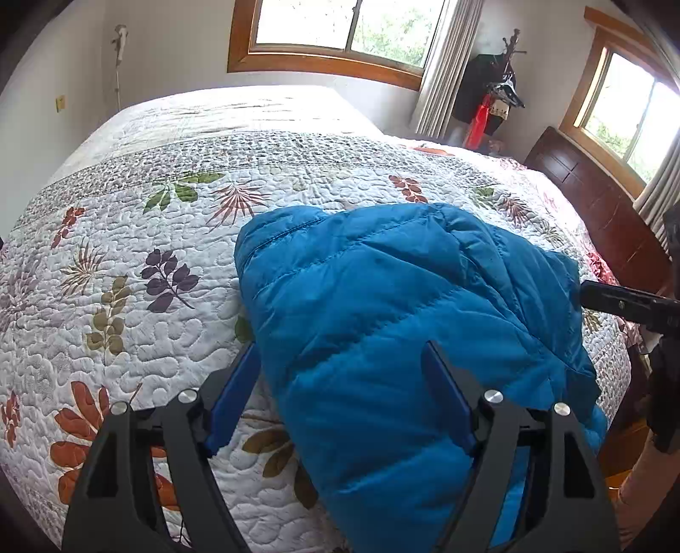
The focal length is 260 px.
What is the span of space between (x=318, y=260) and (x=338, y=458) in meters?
0.122

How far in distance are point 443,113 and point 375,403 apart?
2.255 meters

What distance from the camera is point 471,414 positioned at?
66 mm

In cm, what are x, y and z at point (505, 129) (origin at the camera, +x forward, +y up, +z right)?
(191.4, 150.9, 163.6)

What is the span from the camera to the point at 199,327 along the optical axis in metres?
0.208

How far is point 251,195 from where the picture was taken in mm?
335

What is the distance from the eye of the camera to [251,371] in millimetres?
105

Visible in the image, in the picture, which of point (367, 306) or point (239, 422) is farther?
point (239, 422)

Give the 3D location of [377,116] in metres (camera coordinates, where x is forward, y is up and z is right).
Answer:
(1.749, 1.280, 0.278)

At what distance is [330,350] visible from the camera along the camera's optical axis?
13.6 cm

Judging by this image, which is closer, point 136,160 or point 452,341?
point 452,341

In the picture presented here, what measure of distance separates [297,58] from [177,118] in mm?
1288

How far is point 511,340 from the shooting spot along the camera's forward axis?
12.7cm

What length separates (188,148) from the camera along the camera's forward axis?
402 mm

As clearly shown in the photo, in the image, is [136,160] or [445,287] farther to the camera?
[136,160]

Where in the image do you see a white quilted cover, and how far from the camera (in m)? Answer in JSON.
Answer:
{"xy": [178, 238], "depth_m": 0.268}

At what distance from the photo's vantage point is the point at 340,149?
1.522 ft

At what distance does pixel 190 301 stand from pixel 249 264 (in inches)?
3.42

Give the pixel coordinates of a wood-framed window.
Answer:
(340, 38)
